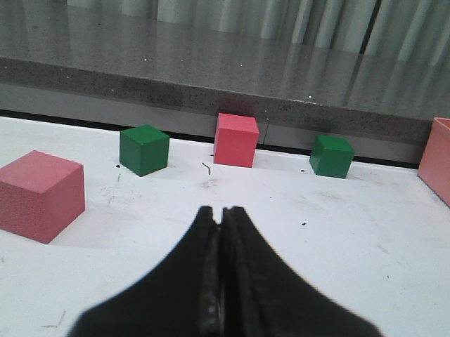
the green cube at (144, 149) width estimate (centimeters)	6
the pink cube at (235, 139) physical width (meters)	0.06
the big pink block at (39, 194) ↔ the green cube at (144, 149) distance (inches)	6
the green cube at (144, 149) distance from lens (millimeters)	443
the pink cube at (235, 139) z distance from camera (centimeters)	50
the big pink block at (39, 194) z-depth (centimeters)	31
